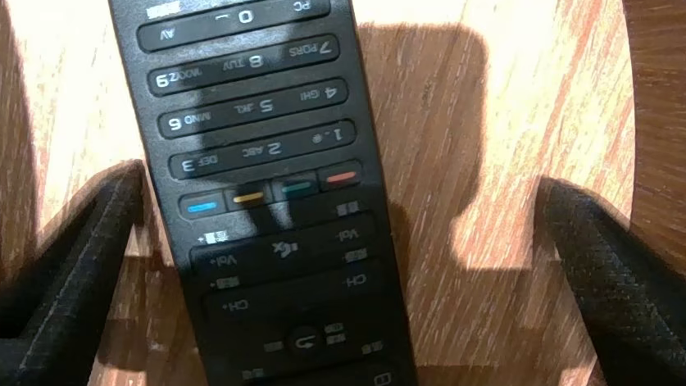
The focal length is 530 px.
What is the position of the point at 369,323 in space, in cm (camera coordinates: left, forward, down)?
(-0.4, 8.8, 2.2)

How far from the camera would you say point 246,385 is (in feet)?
0.300

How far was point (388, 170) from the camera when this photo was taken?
13.3 centimetres

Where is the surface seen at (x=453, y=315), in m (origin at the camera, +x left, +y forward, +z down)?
(-0.029, 0.144, 0.033)

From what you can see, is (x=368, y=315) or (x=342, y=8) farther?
(x=342, y=8)

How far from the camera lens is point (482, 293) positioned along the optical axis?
0.143 m

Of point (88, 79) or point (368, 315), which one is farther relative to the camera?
point (88, 79)

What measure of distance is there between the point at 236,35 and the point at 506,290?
9.4 cm

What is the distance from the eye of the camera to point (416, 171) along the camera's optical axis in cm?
13.4

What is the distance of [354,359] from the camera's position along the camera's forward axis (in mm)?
88

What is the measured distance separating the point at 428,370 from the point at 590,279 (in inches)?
3.07

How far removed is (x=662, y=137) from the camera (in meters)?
0.127

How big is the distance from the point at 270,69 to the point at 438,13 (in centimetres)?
4.4

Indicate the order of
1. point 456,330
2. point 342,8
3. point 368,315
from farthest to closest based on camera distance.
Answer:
point 456,330
point 342,8
point 368,315

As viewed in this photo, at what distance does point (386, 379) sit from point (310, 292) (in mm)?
20

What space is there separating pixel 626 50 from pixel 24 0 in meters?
0.143

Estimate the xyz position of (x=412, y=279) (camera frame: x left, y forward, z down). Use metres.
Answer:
(-0.018, 0.140, 0.022)

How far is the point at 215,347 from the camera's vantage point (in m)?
0.102

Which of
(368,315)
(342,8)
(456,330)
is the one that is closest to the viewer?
(368,315)

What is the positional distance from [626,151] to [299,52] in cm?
8.5

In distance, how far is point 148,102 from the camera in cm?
10.2

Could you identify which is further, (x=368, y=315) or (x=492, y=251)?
(x=492, y=251)

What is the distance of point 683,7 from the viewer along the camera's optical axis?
113mm
